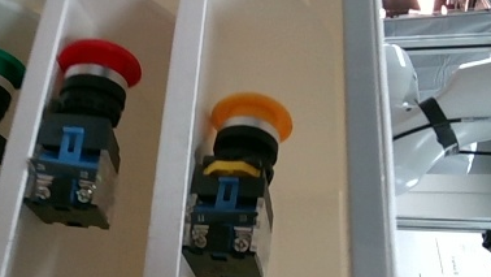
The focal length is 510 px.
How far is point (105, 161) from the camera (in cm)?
20.2
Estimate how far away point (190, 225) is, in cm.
17.9
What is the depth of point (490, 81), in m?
0.693
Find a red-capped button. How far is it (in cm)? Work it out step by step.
Position in the image: (103, 52)
Edge pixels: (63, 50), (140, 68)
Size in the image = sqrt((140 - 63)^2 + (68 - 50)^2) = 79 px
Real size: about 3.5 cm
Distance = focal length * real size / size in the image = 510 * 3.5 / 79 = 22.6 cm
